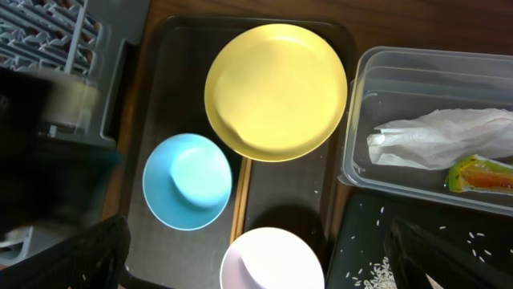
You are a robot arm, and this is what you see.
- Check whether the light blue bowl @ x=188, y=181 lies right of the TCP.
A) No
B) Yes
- A
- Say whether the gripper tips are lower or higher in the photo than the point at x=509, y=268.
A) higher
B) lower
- A
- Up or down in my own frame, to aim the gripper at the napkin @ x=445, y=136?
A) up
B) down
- B
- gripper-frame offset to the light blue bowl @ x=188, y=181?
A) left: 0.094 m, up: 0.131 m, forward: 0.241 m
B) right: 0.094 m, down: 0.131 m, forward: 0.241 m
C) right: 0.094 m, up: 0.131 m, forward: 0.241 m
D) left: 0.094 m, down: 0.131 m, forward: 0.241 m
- D
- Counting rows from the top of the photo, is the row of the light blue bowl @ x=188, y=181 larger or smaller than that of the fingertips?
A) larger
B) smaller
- B
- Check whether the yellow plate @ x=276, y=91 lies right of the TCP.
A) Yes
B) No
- A
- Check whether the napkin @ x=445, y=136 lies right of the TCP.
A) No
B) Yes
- B
